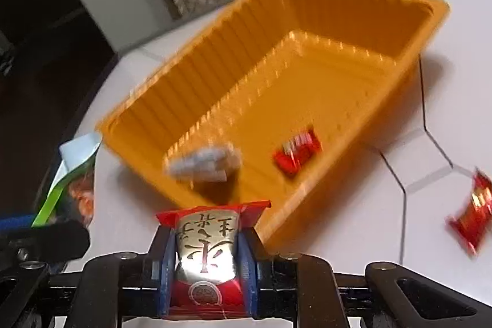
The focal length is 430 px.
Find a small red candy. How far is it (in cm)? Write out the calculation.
Pixel: (303, 145)
Edges: (280, 169), (315, 134)
Span in pixels = sqrt((315 - 280)^2 + (169 - 134)^2) = 49 px
Actual span ≈ 4.1 cm
Distance = focal length * actual span / span in pixels = 430 * 4.1 / 49 = 36.0 cm
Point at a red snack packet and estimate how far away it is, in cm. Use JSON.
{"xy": [487, 199], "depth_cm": 23.4}
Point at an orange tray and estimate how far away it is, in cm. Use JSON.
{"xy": [303, 50], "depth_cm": 45.0}
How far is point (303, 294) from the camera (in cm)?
7.9
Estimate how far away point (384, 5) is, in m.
0.362
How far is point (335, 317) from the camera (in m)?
0.069
